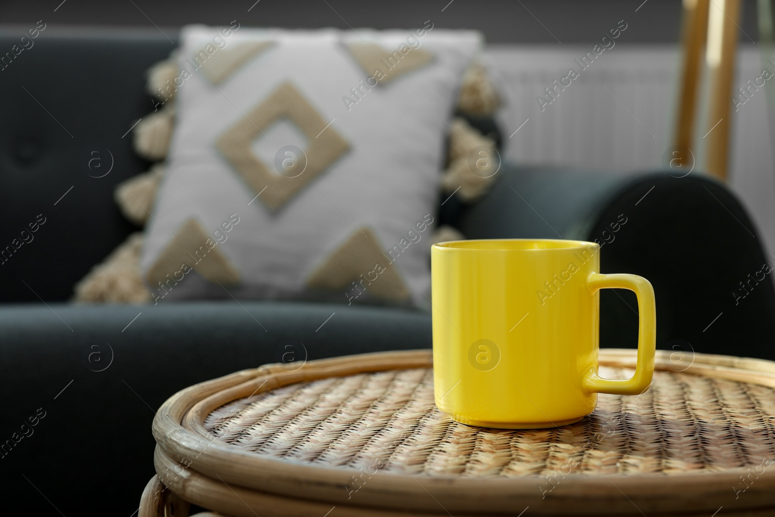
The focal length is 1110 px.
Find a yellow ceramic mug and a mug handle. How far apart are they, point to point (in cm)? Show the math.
Yellow ceramic mug: at (527, 332), depth: about 61.2 cm
Mug handle: at (643, 335), depth: about 61.7 cm
Gap in the image plane: about 6.5 cm
Depth gap = 61.7 - 61.2 = 0.5 cm
Straight-line distance = sqrt(gap in the image plane^2 + depth gap^2) = sqrt(6.5^2 + 0.5^2) = 6.5 cm
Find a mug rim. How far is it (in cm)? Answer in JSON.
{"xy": [515, 248], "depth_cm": 68.2}
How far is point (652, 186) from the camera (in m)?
0.958
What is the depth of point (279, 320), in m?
1.008
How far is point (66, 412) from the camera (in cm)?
94.3
